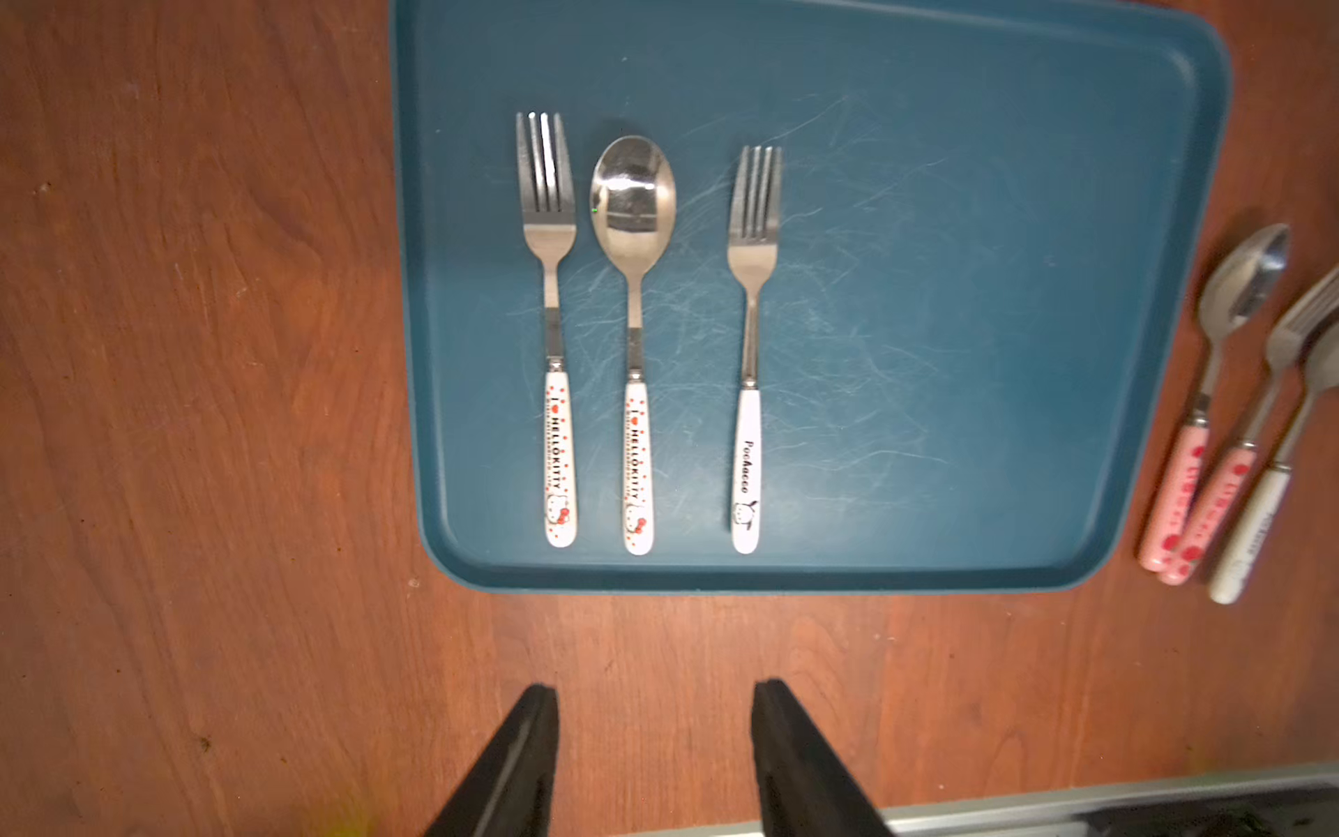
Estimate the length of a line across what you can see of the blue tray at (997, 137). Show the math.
Real size ≈ 38.4 cm
Edges: (404, 295), (1181, 295)
Apparent size = 1181 - 404 = 777 px
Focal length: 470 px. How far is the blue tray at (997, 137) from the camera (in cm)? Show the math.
Distance from the camera = focal length · real size / apparent size = 470 · 38.4 / 777 = 23.2 cm
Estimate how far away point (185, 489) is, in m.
0.227
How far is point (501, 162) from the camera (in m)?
0.208
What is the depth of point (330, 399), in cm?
22.4
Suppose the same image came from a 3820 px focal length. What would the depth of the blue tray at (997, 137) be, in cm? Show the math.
Distance from the camera = focal length · real size / apparent size = 3820 · 38.4 / 777 = 188.8 cm
